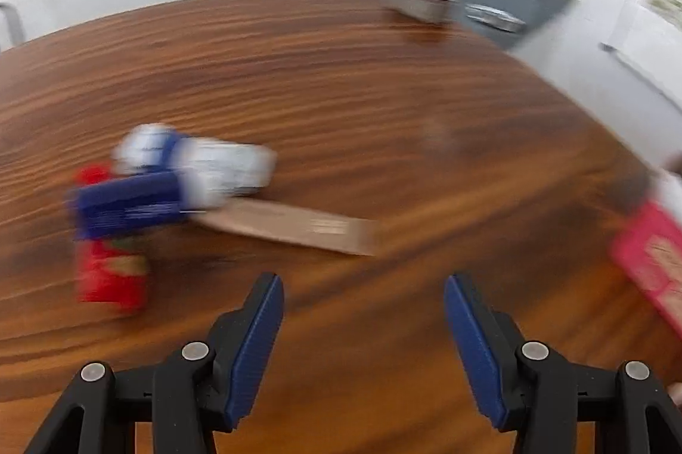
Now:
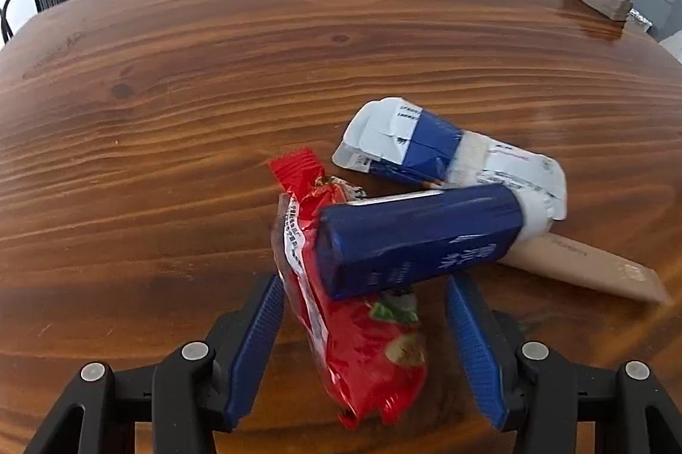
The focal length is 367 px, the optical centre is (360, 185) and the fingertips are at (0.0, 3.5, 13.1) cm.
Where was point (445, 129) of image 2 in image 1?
[173, 138]
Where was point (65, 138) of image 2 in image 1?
out of view
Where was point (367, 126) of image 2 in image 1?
[129, 145]
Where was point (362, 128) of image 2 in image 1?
[126, 147]
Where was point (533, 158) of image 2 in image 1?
[233, 148]
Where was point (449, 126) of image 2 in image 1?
[177, 135]
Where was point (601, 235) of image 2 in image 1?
[312, 198]
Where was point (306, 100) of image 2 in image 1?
[117, 134]
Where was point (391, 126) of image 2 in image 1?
[143, 142]
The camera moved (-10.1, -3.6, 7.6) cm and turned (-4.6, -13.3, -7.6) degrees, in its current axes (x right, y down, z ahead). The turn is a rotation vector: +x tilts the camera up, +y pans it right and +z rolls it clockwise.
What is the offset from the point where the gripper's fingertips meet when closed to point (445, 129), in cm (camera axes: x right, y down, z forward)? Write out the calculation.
Same point in image 1: (173, 138)
Lens distortion: too large to triangulate
Depth by eye ≈ 15.7 cm
Right of the camera ≈ 3.8 cm
Down from the camera ≈ -2.5 cm
From the fingertips = (right, down, depth) - fingertips = (3.8, -2.5, 15.7) - (0.0, 3.5, 13.1) = (3.8, -6.0, 2.6) cm
Would the fingertips close on that exact spot? no
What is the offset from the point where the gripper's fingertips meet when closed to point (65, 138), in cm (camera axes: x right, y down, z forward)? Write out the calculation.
Same point in image 1: out of view, so can't triangulate
Depth by eye ≈ 18.9 cm
Right of the camera ≈ -20.1 cm
Down from the camera ≈ -3.2 cm
From the fingertips = (right, down, depth) - fingertips = (-20.1, -3.2, 18.9) - (0.0, 3.5, 13.1) = (-20.1, -6.7, 5.8) cm
Would the fingertips close on that exact spot? no
